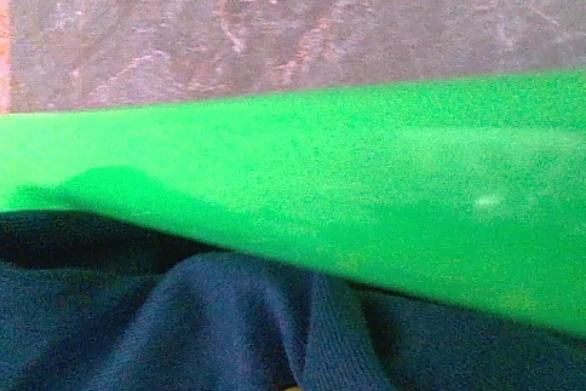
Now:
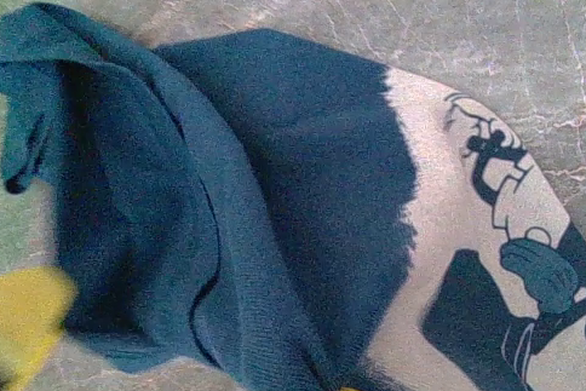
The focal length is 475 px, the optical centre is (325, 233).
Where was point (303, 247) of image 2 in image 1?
out of view
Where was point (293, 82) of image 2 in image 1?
out of view
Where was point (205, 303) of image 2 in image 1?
out of view
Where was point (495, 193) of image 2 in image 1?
out of view
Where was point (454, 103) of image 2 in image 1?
out of view
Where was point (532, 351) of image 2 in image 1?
out of view
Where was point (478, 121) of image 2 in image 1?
out of view
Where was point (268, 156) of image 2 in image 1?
out of view
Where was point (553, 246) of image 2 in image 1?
out of view
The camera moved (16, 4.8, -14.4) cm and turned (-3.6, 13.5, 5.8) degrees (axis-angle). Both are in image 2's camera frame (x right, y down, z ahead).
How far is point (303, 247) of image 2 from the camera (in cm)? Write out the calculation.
Same point in image 1: out of view, so can't triangulate
Depth ≈ 21.1 cm
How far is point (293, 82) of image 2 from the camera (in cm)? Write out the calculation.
Same point in image 1: out of view, so can't triangulate
Depth ≈ 21.1 cm
